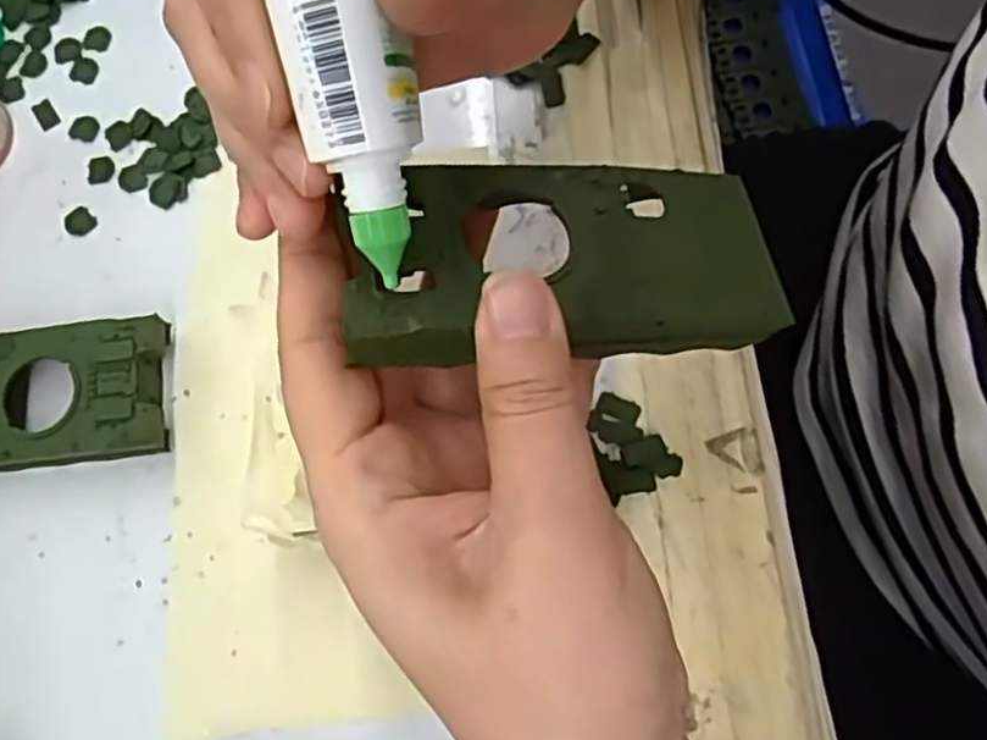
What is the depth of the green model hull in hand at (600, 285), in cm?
19.8
